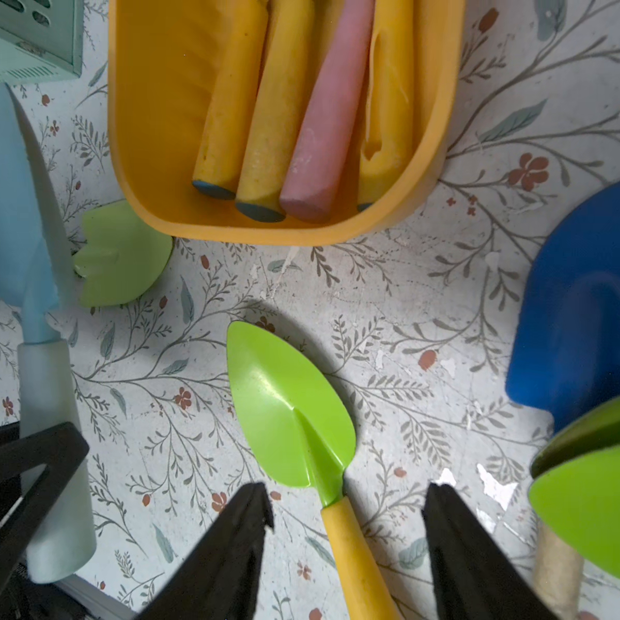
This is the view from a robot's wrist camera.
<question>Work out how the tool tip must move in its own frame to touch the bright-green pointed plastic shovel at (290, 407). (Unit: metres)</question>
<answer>Go 0.04 m left, 0.06 m down and 0.10 m forward.</answer>
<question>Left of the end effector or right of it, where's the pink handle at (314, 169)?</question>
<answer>That's left.</answer>
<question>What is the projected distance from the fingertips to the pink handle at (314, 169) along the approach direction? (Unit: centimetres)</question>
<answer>10 cm more.</answer>
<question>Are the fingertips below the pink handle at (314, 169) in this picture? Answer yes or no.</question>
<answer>Yes.</answer>
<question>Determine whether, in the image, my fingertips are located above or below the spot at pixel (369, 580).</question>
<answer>The fingertips appear above the spot at pixel (369, 580) in the image.</answer>
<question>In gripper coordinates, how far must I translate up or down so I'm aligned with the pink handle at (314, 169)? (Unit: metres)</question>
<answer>The TCP, moving up or down in the tool frame to center on the pink handle at (314, 169), needs to go 0.07 m up.</answer>
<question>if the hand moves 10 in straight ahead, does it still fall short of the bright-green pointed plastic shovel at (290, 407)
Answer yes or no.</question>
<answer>no</answer>
